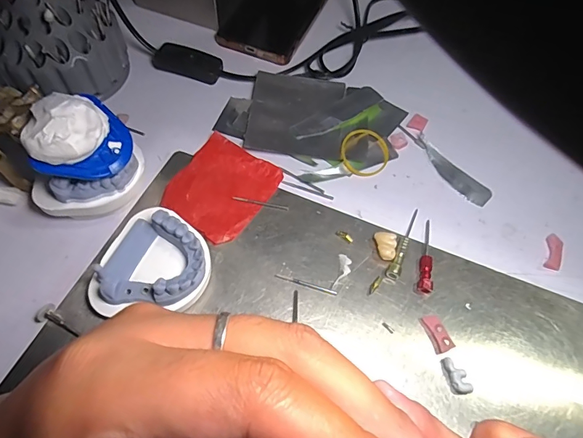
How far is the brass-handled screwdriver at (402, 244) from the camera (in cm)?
30.8
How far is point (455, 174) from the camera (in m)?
0.344
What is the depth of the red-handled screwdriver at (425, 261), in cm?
30.3
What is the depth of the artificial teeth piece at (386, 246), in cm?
30.3
